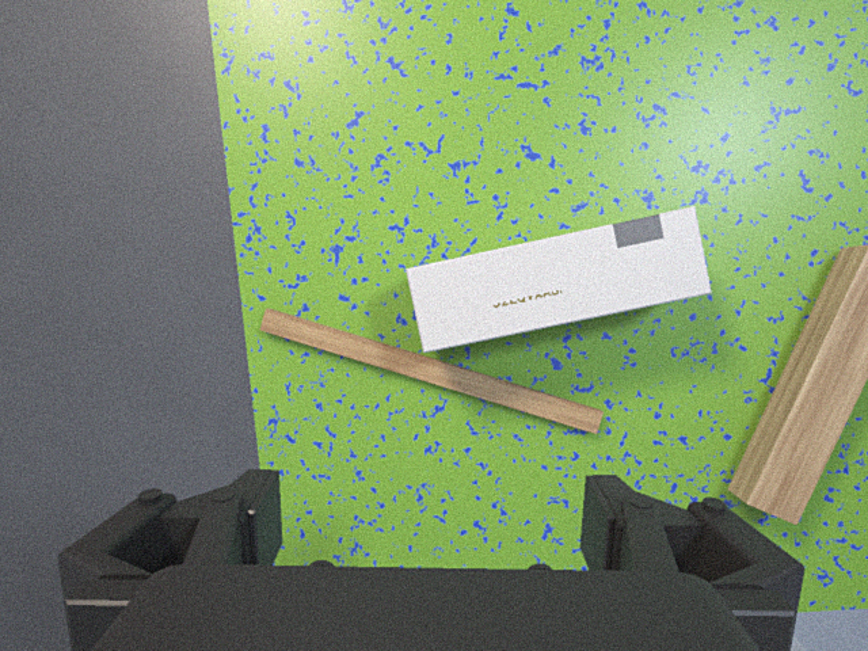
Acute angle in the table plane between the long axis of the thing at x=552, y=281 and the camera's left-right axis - 12°
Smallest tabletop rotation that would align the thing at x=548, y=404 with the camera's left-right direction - 17°
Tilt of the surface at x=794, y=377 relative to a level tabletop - 90°
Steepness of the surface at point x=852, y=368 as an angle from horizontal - 0°
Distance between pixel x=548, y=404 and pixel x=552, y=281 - 80 millimetres
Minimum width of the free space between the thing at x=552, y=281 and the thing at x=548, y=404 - 7 millimetres
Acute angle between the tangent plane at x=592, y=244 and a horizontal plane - 0°
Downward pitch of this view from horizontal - 85°
